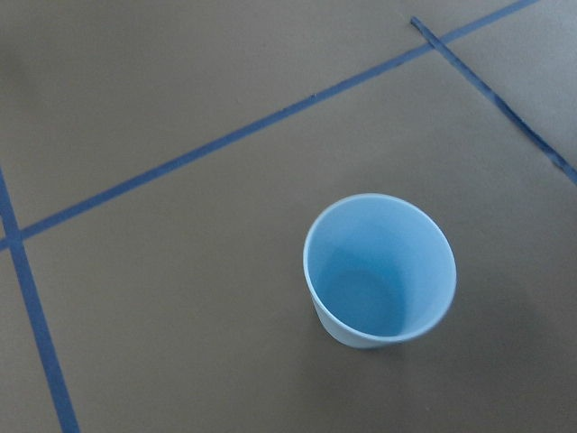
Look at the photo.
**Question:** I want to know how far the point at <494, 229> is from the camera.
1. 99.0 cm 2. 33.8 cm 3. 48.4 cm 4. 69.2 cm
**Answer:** 2

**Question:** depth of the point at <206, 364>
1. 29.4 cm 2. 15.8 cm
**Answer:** 1

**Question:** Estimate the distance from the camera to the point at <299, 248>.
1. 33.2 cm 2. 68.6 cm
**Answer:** 1

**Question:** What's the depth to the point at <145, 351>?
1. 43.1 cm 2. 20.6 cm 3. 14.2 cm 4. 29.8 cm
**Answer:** 4

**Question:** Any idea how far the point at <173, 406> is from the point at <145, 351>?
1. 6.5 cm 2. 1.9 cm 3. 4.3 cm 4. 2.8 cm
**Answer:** 3

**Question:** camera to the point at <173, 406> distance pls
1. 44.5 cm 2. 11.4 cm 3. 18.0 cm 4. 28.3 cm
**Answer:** 4

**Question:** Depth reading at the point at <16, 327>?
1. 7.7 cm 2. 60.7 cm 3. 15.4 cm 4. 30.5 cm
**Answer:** 4

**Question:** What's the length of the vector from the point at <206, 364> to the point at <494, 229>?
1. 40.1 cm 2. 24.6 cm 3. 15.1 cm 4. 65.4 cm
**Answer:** 2

